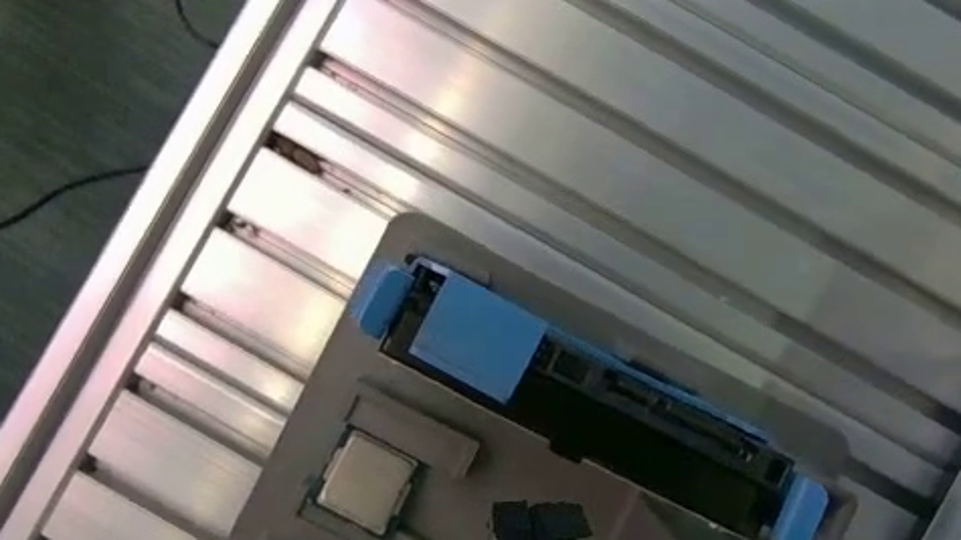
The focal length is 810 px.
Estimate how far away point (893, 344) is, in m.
0.347
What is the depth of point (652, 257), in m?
0.348
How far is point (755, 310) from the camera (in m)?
0.348
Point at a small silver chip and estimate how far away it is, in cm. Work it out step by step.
Position in the image: (367, 480)
Endpoints: (330, 463), (404, 502)
Apparent span = sqrt((404 - 330)^2 + (502 - 463)^2) = 84 px
Physical span: about 3.4 cm
Distance = focal length * physical span / apparent span = 810 * 3.4 / 84 = 32.8 cm
